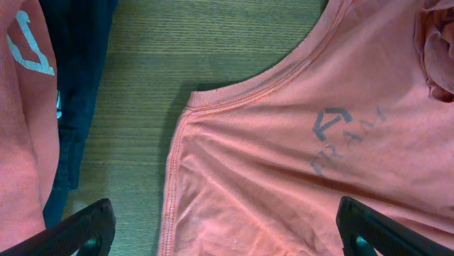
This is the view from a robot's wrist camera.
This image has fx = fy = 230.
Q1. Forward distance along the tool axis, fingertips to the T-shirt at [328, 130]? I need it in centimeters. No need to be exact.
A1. 14 centimetres

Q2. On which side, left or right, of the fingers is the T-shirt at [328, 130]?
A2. Right

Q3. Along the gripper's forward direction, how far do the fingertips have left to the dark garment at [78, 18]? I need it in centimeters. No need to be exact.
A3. 12 centimetres

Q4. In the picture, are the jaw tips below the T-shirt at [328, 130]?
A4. Yes

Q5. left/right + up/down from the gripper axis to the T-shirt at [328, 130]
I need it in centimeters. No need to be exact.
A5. 10 centimetres to the right, 3 centimetres down

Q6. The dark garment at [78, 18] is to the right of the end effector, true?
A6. No

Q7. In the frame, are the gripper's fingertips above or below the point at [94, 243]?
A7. Above

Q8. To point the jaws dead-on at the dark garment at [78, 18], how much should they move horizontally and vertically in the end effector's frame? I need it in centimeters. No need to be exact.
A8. 11 centimetres to the left, 7 centimetres up

